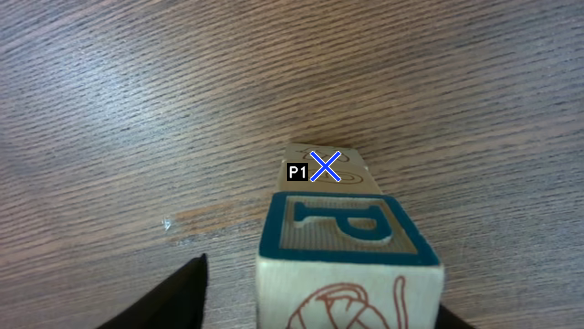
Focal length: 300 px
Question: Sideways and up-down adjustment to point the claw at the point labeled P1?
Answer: 1.2 centimeters right and 2.9 centimeters up

